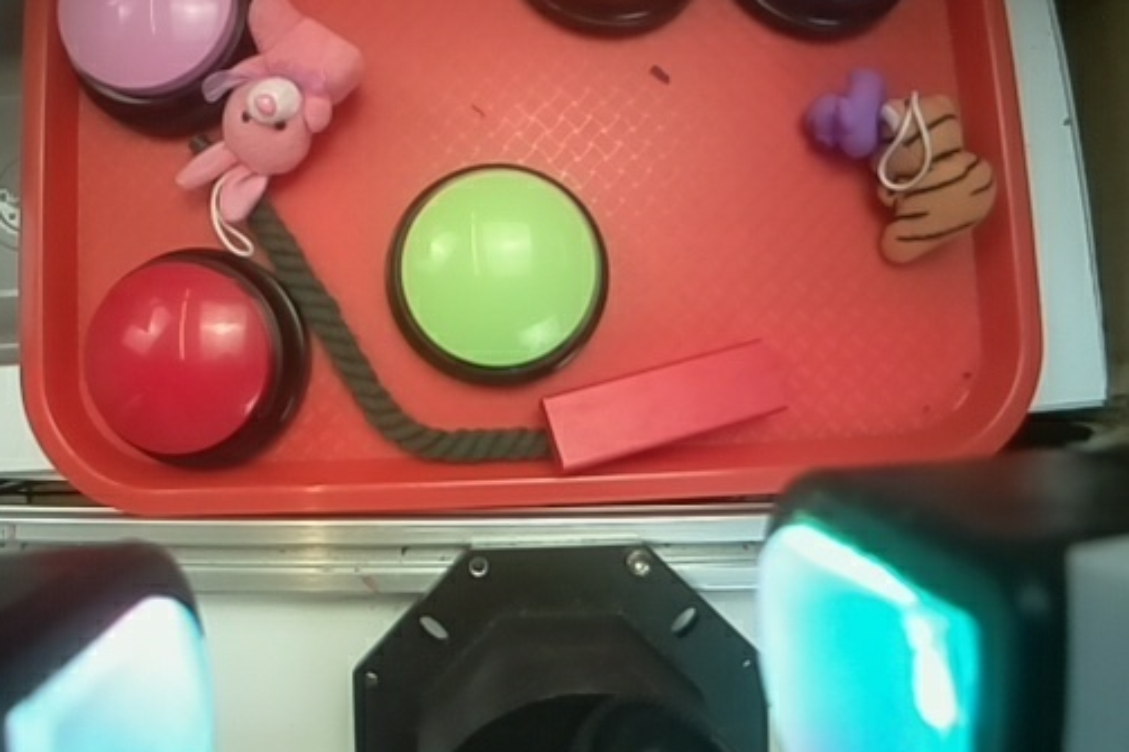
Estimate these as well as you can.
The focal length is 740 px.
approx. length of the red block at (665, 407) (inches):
3.6
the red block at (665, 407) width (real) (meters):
0.028
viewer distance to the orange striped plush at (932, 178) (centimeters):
27.8
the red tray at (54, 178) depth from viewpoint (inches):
11.6
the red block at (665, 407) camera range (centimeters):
28.5
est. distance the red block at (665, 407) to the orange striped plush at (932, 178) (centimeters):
13.6
